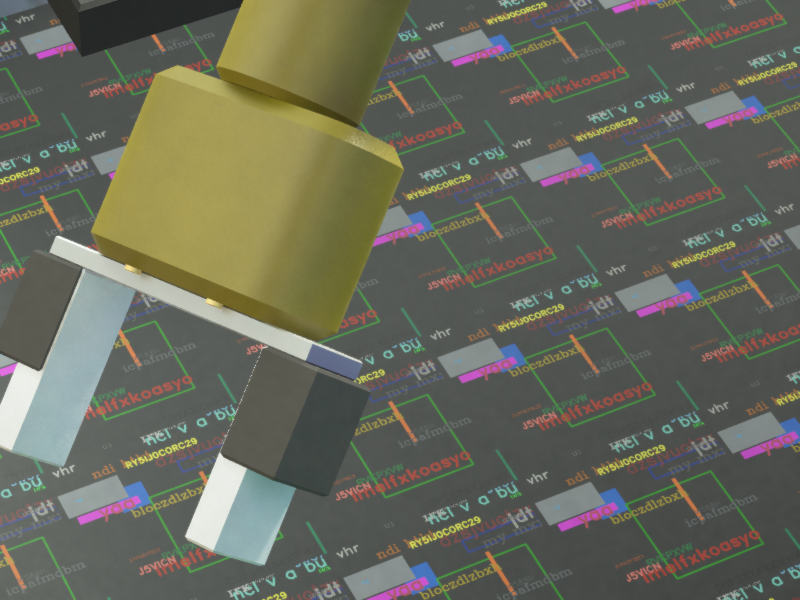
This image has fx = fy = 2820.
Between the point at (518, 590) and the point at (17, 441), the one that comes first in depth is the point at (17, 441).
Seen from the camera, the point at (237, 180) lies at a depth of 795 millimeters.
Taking depth into account, the point at (17, 441) and the point at (97, 405) are 1388 millimeters apart.
The depth of the point at (363, 19) is 800 millimeters.
The range from the camera to the point at (9, 369) is 2234 millimeters.
Looking through the camera, the point at (60, 455) is about 845 millimeters away.
